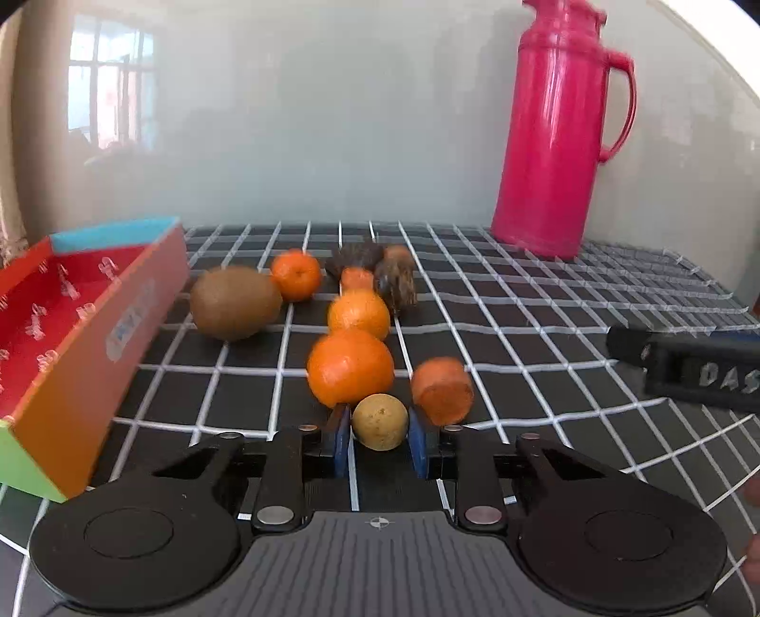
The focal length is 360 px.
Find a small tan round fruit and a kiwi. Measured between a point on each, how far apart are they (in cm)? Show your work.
Small tan round fruit: pixel (381, 416), depth ≈ 13.4 cm
Kiwi: pixel (236, 301), depth ≈ 20.1 cm
Gap across the image ≈ 10.0 cm
Depth gap = 20.1 - 13.4 = 6.7 cm
Total distance = √(gap across the image² + depth gap²) = √(10.0² + 6.7²) = 12.0 cm
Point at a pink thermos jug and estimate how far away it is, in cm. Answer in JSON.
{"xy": [555, 151], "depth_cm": 35.4}
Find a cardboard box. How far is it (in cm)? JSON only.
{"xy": [85, 301], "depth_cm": 23.7}
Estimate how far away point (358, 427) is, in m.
0.136
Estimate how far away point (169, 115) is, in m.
0.353
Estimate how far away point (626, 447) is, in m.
0.163
